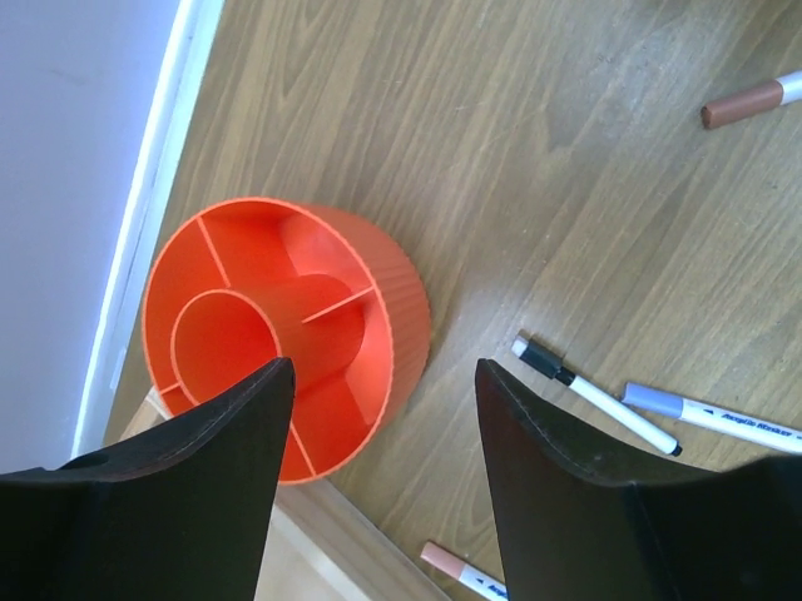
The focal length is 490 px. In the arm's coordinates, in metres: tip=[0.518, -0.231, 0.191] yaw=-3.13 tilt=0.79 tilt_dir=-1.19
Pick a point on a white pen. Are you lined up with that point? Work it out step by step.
White pen: at (535, 356)
Going straight down, the gripper lands at: (486, 299)
Gap right in the picture ≈ 0.033 m
Gap up in the picture ≈ -0.030 m
Picture right, in the arm's axes = (cos(yaw), sin(yaw)) = (cos(-3.13), sin(-3.13)) = (-1.000, -0.012)
Picture up, in the arm's axes = (-sin(yaw), cos(yaw)) = (0.012, -1.000)
Move = gap right * picture right + gap up * picture up = 0.033 * (-1.000, -0.012) + (-0.030) * (0.012, -1.000) = (-0.033, 0.030) m
New position = tip + move = (0.518, -0.231) + (-0.033, 0.030) = (0.485, -0.201) m
Length of the move = sqrt((-0.033)^2 + 0.030^2) = 0.045 m
Lined up (within 0.02 m)? 0.045 >= 0.02, so no
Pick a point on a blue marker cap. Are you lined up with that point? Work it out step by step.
Blue marker cap: at (658, 401)
Going straight down, the gripper lands at: (486, 299)
Gap right in the picture ≈ 0.099 m
Gap up in the picture ≈ -0.052 m
Picture right, in the arm's axes = (cos(yaw), sin(yaw)) = (cos(-3.13), sin(-3.13)) = (-1.000, -0.012)
Picture up, in the arm's axes = (-sin(yaw), cos(yaw)) = (0.012, -1.000)
Move = gap right * picture right + gap up * picture up = 0.099 * (-1.000, -0.012) + (-0.052) * (0.012, -1.000) = (-0.100, 0.051) m
New position = tip + move = (0.518, -0.231) + (-0.100, 0.051) = (0.418, -0.180) m
Length of the move = sqrt((-0.100)^2 + 0.051^2) = 0.112 m
Lined up (within 0.02 m)? 0.112 >= 0.02, so no
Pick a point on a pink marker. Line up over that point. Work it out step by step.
Pink marker: at (449, 564)
Going straight down, the gripper lands at: (486, 299)
Gap right in the picture ≈ -0.021 m
Gap up in the picture ≈ -0.189 m
Picture right, in the arm's axes = (cos(yaw), sin(yaw)) = (cos(-3.13), sin(-3.13)) = (-1.000, -0.012)
Picture up, in the arm's axes = (-sin(yaw), cos(yaw)) = (0.012, -1.000)
Move = gap right * picture right + gap up * picture up = -0.021 * (-1.000, -0.012) + (-0.189) * (0.012, -1.000) = (0.019, 0.189) m
New position = tip + move = (0.518, -0.231) + (0.019, 0.189) = (0.537, -0.042) m
Length of the move = sqrt(0.019^2 + 0.189^2) = 0.190 m
Already lined up (within 0.02 m)? 0.190 >= 0.02, so no
